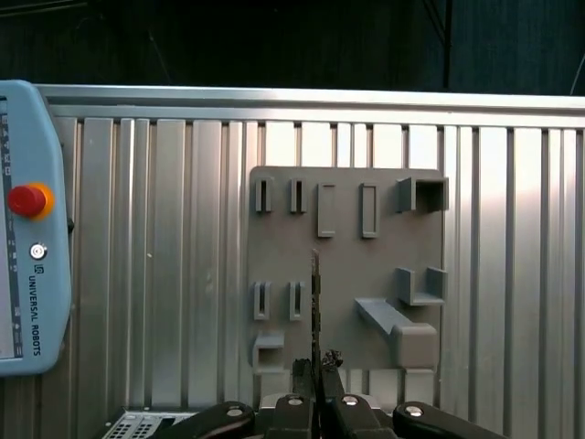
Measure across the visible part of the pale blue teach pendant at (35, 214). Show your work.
True span ≈ 28.6 cm
Edge pixels: (35, 87), (35, 373)
Apparent span = 373 − 87 = 286 px
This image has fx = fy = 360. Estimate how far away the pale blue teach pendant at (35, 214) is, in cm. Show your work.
Depth = focal length × true span ÷ apparent span = 360 × 28.6 ÷ 286 = 36.0 cm
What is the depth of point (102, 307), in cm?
38.9
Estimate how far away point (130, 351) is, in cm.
39.0
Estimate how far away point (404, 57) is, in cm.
122.0
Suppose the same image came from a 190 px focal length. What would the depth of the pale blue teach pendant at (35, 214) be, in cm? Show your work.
Depth = focal length × true span ÷ apparent span = 190 × 28.6 ÷ 286 = 19.0 cm
